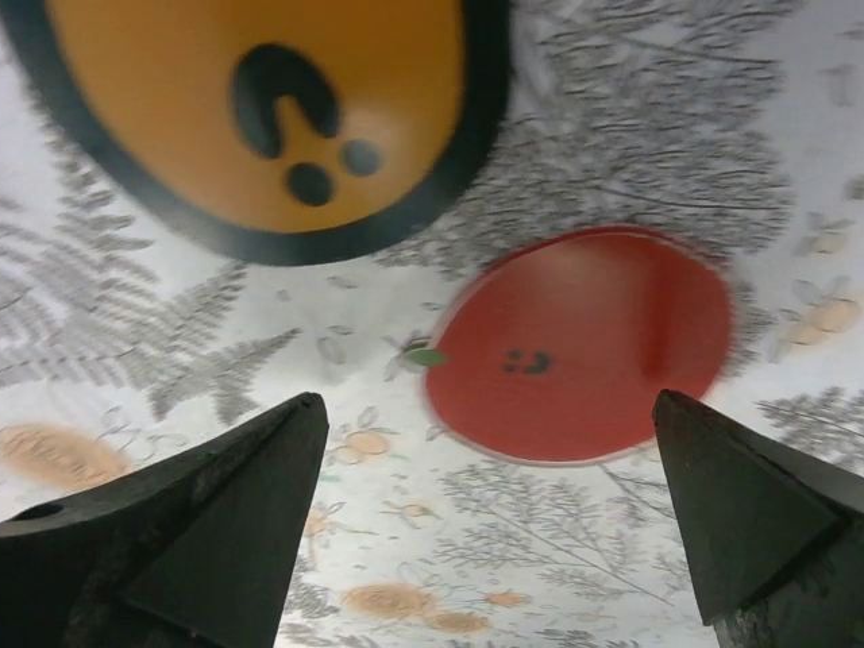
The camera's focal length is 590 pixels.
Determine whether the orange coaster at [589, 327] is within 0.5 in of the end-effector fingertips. no
